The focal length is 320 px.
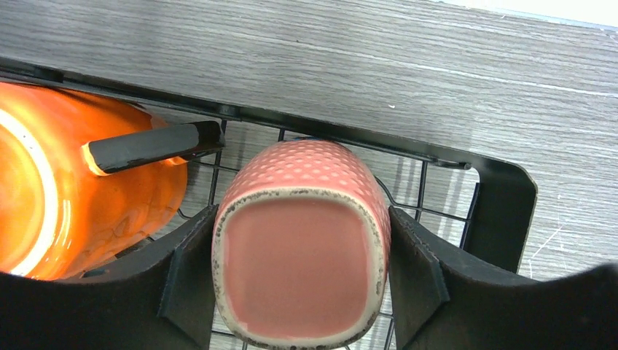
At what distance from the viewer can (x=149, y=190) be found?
15.0 centimetres

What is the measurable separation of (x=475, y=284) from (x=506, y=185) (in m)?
0.123

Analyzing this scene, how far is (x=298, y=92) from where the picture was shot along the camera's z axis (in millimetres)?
211

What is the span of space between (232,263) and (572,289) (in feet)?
0.273

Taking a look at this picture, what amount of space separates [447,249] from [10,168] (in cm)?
14.6

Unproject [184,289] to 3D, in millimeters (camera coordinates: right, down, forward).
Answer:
(-38, 35, 96)

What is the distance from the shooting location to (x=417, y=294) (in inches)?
3.87

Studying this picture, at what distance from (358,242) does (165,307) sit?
0.190 feet

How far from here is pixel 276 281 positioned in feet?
0.329

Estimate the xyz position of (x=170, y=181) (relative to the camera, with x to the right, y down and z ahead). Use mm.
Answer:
(-76, 3, 171)

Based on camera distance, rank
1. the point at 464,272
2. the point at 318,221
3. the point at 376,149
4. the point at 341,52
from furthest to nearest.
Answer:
1. the point at 341,52
2. the point at 376,149
3. the point at 318,221
4. the point at 464,272

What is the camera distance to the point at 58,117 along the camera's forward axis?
0.114 meters

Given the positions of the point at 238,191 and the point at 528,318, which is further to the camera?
the point at 238,191

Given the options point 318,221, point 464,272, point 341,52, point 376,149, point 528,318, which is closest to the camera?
point 528,318

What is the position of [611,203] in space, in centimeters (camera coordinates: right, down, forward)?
(20.7, 1.8, 21.3)

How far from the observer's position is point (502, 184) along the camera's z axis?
168 millimetres

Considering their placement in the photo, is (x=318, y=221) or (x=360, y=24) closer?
(x=318, y=221)

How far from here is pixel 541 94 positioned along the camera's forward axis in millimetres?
208

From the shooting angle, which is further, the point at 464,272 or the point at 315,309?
the point at 315,309

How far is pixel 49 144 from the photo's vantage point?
10.7cm

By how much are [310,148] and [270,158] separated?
0.055ft

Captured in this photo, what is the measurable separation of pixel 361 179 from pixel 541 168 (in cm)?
17.0

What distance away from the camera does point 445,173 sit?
213mm
